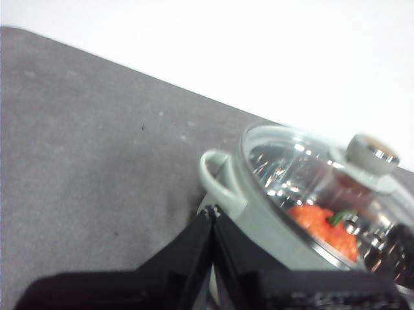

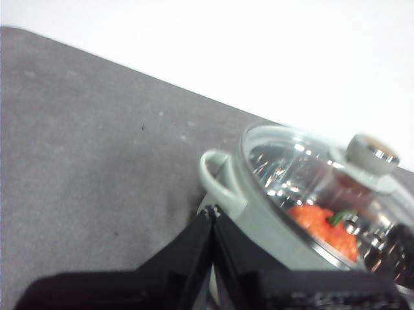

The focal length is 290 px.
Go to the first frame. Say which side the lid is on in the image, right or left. right
